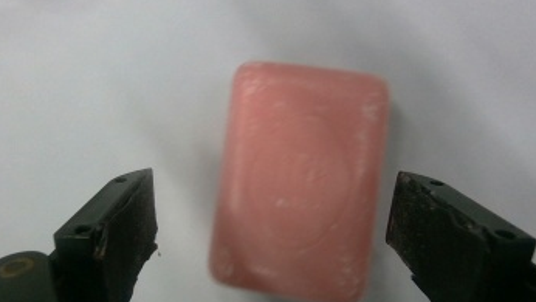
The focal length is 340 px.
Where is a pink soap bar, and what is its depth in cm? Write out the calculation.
Position in the image: (307, 129)
Endpoints: (284, 296), (315, 69)
Span in pixels = √((315 - 284)² + (296 - 69)²) = 229 px
Actual span ≈ 7.3 cm
Depth = focal length × actual span / span in pixels = 340 × 7.3 / 229 = 10.8 cm
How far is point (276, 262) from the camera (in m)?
0.11
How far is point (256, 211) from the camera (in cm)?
10.7
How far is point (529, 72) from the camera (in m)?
0.13
